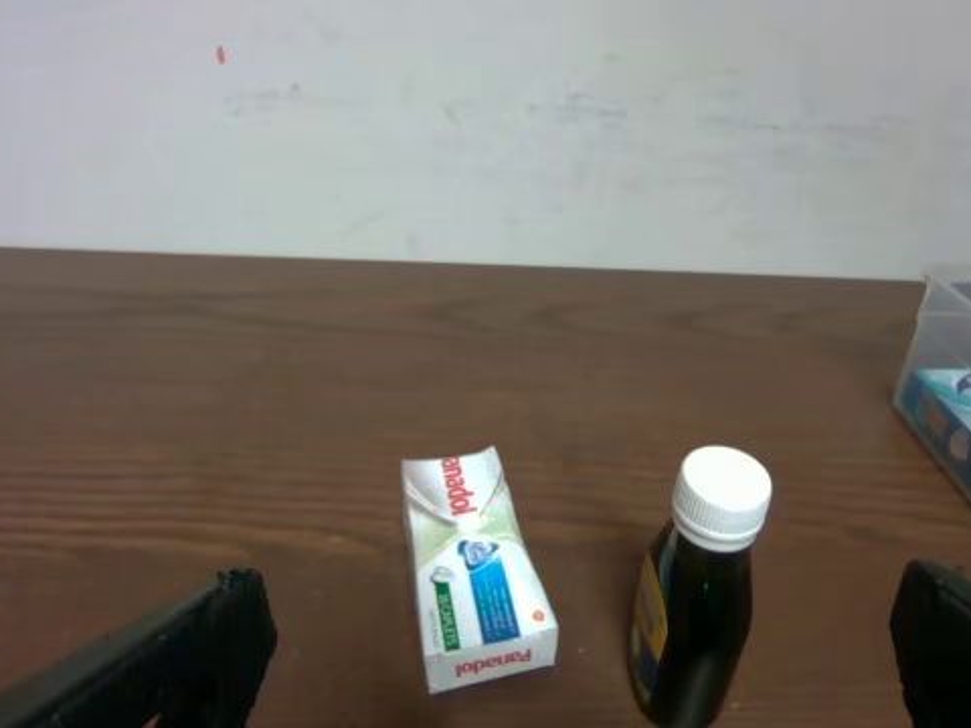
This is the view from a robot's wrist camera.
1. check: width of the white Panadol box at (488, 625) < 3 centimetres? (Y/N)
N.
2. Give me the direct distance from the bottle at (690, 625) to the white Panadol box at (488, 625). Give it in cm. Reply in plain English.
The white Panadol box at (488, 625) lies at a distance from the bottle at (690, 625) of about 7.7 centimetres.
